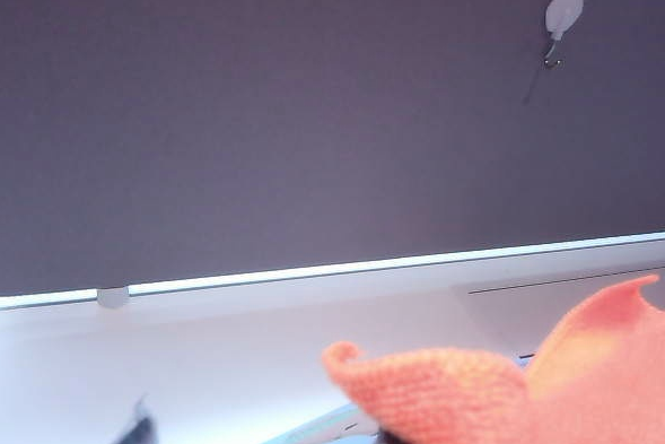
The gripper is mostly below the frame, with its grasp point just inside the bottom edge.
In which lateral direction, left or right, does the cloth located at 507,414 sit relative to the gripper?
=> right
